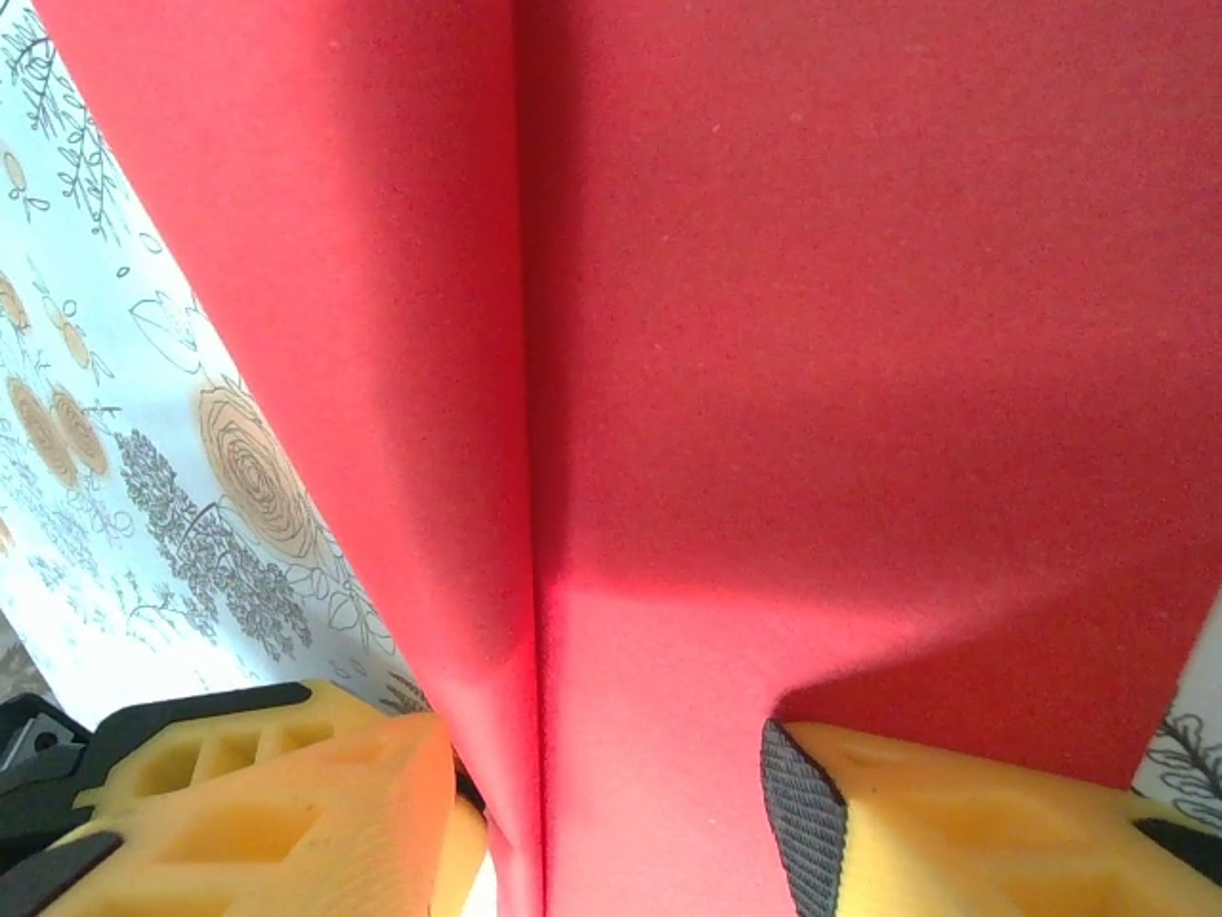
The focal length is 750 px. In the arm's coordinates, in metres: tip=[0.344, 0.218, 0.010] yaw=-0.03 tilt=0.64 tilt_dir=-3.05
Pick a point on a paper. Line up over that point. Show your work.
Paper: pixel (764, 344)
Spot straight below the gripper: (656, 707)
Gap right in the image ≈ 0.010 m
Gap up in the image ≈ 0.052 m
Image right, in the arm's axes = (cos(yaw), sin(yaw)) = (cos(-0.03), sin(-0.03)) = (1.000, -0.030)
Image up, in the arm's axes = (-sin(yaw), cos(yaw)) = (0.030, 1.000)
Move = gap right * image right + gap up * image up = 0.010 * (1.000, -0.030) + 0.052 * (0.030, 1.000) = (0.012, 0.052) m
Goal = tip + move = (0.344, 0.218) + (0.012, 0.052) = (0.356, 0.270) m
Distance to move = sqrt(0.012^2 + 0.052^2) = 0.053 m
Lined up already (within 0.02 m)? 0.053 >= 0.02, so no
